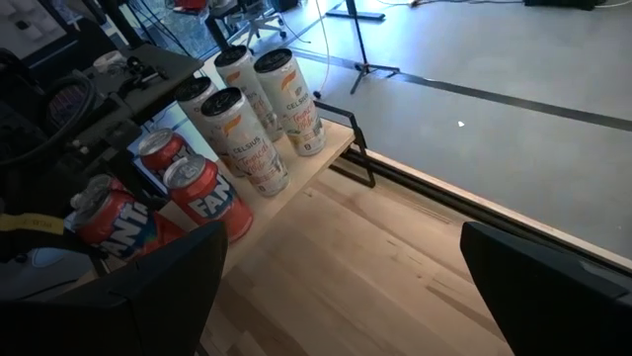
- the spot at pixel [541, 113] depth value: 1709 millimetres
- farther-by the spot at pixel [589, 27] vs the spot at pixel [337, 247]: 1483 millimetres
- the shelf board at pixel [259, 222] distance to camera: 450 millimetres
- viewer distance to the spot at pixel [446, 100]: 2008 millimetres
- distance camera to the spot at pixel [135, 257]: 371 millimetres
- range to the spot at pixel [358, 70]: 2547 millimetres
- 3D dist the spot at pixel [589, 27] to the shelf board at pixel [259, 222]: 2618 millimetres
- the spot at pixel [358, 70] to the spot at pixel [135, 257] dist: 2430 millimetres
